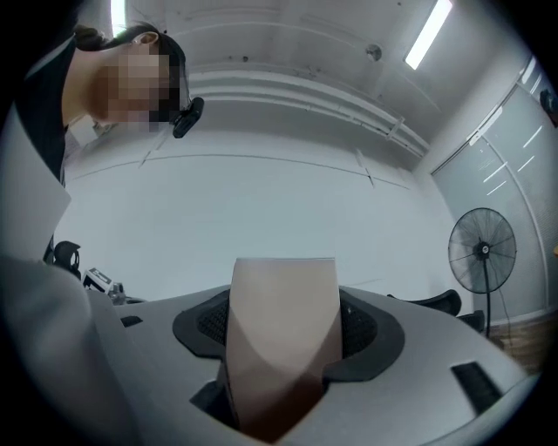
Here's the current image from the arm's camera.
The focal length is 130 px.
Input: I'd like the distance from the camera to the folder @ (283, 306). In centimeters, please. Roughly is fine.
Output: I'd estimate 8 centimeters.
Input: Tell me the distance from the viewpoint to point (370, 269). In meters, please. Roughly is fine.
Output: About 0.88 meters from the camera.
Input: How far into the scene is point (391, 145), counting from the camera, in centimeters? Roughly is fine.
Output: Estimated at 190 centimeters.
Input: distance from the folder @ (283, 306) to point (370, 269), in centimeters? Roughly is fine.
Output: Straight line: 109 centimeters.
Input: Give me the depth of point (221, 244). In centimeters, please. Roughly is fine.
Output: It's 78 centimeters away.
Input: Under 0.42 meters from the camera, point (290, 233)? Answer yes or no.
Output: no
